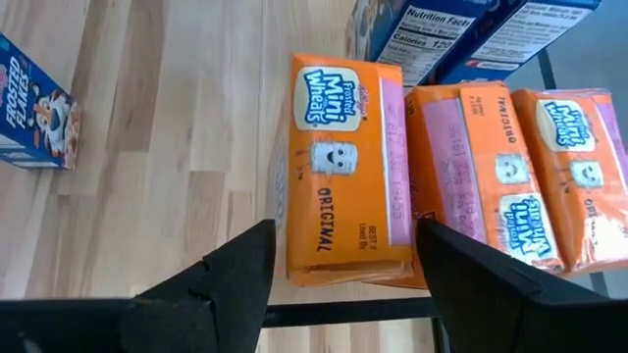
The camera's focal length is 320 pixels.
**Question:** To set a cup down right next to the blue cereal box located at 40,111, which side of the image should it go on, left or right?
**Answer:** left

**Question:** Pulling the blue cereal box located at 40,111 to centre it in the picture: is the leading edge its right or left side?
**Answer:** right

